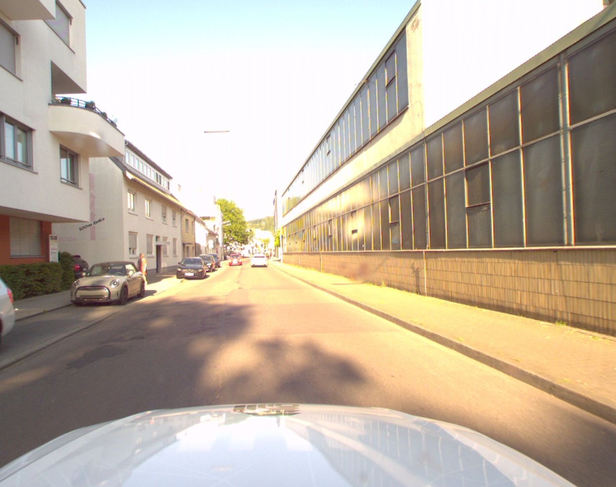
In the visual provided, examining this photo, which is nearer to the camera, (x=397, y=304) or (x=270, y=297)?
(x=397, y=304)

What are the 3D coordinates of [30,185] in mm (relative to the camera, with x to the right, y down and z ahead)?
(-9677, -1988, 12989)

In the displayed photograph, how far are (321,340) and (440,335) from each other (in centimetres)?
199

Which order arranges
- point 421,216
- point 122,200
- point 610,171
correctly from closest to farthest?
point 610,171 → point 421,216 → point 122,200

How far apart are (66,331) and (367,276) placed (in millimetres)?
11902

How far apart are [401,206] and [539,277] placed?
682 cm

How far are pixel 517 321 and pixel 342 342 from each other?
3.34m

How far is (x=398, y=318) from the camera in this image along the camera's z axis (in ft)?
29.5

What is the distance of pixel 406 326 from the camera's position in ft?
27.6

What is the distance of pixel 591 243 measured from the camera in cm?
685

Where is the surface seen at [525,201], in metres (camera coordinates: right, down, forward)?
(4.10, -0.78, 8.33)

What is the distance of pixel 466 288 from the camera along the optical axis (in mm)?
10148

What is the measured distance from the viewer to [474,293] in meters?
9.79

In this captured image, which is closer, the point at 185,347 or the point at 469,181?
the point at 185,347

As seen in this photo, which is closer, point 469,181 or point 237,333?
point 237,333

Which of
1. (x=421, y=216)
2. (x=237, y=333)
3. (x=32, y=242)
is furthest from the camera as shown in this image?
(x=32, y=242)

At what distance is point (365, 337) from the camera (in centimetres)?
757

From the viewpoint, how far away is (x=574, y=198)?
283 inches

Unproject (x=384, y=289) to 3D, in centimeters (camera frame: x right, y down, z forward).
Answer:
(261, 162, 1472)

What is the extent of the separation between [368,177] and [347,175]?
11.3 ft

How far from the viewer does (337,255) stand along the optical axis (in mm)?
22679

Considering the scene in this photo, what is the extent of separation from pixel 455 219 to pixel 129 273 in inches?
415

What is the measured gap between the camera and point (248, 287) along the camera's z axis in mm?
18790
